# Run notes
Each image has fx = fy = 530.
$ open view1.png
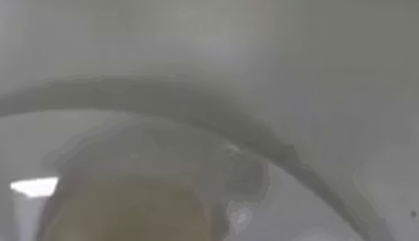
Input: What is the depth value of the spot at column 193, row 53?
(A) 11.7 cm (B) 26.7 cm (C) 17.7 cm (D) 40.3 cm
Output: (B)
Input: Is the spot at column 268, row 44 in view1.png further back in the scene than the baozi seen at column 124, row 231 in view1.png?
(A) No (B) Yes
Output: (B)
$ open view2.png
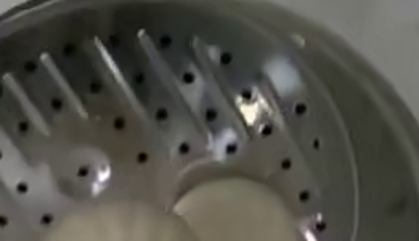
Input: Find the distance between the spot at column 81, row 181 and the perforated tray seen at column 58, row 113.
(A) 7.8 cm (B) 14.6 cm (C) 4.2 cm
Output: (C)
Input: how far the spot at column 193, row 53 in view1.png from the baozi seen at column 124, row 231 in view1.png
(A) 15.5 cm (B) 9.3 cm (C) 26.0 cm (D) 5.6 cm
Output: (B)
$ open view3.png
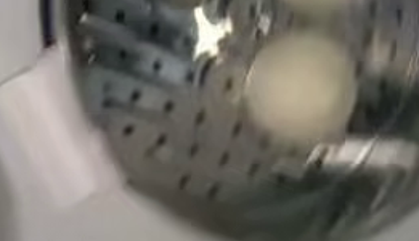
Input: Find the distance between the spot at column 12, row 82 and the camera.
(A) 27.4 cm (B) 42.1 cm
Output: (A)
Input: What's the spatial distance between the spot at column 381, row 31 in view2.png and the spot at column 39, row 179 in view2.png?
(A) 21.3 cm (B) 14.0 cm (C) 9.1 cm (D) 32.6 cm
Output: (D)
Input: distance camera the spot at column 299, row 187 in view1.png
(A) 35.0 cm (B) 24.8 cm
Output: (B)
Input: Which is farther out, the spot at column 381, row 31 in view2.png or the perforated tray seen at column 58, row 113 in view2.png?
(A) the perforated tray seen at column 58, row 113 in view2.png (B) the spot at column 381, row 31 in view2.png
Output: (B)
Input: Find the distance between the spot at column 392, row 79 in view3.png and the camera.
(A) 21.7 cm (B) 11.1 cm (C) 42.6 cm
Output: (C)
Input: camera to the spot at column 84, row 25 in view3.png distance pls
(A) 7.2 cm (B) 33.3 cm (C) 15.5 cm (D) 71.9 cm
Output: (B)
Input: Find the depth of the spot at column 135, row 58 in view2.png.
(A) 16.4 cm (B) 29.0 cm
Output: (B)
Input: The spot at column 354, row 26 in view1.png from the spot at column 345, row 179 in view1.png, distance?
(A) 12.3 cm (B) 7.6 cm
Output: (B)
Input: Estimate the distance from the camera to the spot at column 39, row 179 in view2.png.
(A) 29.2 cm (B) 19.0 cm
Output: (A)
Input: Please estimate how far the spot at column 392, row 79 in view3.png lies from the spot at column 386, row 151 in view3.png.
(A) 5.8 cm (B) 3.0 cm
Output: (A)
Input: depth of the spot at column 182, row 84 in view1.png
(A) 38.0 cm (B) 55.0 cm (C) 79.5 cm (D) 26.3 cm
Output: (D)
